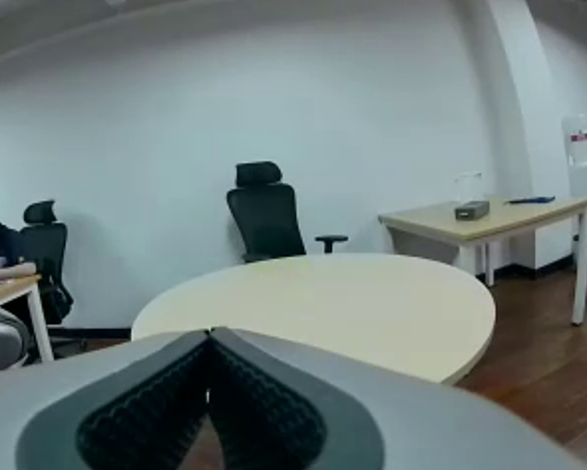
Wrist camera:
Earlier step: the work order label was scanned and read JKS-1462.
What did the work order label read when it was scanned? The work order label read JKS-1462.
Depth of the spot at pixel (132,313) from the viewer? Looks like 2.0 metres.
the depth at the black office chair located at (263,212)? The depth is 1.8 metres.
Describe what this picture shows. Beyond the dark gripper at the bottom of the view is an empty rounded pale table, with black office chairs behind it and to the left, and another table holding a few items on the right.
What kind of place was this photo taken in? It is an office-like room with pale walls and a dark wooden floor.
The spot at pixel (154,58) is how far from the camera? It's roughly 1.7 metres from the lens.
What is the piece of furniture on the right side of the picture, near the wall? A light wood-topped table
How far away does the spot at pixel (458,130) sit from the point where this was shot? About 2.1 metres.
